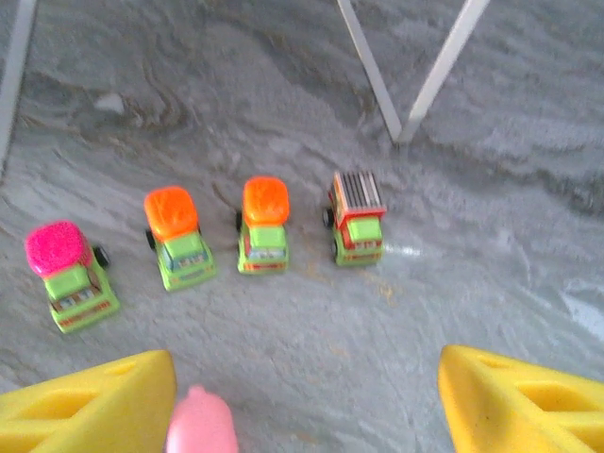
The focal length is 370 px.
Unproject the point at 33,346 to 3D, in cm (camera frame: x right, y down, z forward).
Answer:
(-14.1, 6.3, 19.0)

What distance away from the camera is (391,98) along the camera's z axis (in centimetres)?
31.2

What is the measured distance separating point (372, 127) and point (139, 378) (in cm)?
26.0

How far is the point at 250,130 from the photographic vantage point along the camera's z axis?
0.277m

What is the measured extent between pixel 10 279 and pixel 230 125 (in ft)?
0.552

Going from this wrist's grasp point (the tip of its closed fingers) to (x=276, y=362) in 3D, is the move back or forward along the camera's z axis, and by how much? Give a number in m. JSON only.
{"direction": "forward", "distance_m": 0.108}

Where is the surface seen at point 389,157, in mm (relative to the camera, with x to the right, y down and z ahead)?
(66, -53, 281)

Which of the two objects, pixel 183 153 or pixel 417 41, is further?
pixel 417 41

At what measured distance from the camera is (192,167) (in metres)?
0.255

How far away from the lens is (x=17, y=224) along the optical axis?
220 millimetres

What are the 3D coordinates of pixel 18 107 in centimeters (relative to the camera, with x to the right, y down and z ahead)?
(-20.3, -8.6, 26.0)

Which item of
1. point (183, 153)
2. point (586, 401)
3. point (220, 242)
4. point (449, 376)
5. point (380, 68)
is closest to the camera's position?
point (586, 401)

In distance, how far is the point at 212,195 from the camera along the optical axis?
0.246 m

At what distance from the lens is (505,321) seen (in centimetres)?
23.0

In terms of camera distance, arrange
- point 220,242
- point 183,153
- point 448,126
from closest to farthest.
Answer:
point 220,242 → point 183,153 → point 448,126

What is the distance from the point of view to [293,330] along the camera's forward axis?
0.211 metres

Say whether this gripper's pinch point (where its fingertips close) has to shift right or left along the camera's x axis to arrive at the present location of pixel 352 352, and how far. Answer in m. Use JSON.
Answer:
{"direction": "right", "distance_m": 0.027}

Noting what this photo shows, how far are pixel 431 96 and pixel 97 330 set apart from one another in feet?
0.814

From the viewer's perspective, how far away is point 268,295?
219 mm

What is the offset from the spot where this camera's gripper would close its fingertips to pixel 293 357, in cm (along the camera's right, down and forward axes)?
(-0.7, 3.7, 11.1)

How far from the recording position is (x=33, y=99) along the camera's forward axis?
10.45 inches

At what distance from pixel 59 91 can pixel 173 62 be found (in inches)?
3.42

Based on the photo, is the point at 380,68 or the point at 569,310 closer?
the point at 569,310

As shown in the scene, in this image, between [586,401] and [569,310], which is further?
[569,310]

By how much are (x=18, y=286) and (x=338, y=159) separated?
0.704ft

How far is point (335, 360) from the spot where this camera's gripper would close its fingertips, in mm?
121

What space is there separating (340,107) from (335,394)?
21.4 centimetres
